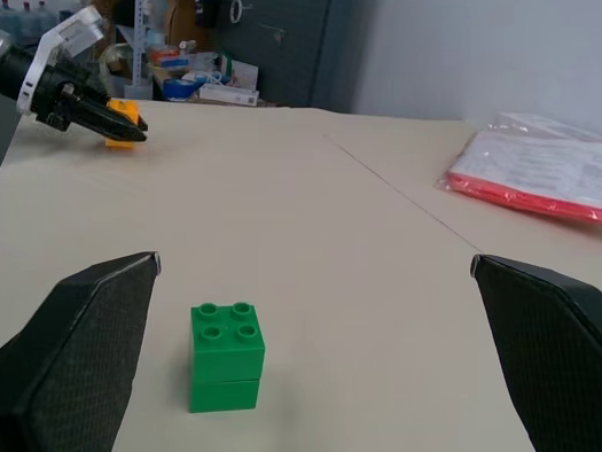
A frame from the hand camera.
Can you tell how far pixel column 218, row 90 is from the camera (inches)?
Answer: Approx. 54.3 in.
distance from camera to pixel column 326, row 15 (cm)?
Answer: Approx. 107.7 cm.
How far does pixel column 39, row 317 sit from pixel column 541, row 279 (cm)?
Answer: Approx. 8.1 cm.
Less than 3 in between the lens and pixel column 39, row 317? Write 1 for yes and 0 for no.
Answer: 1
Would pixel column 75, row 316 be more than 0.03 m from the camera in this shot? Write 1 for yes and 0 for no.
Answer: 1
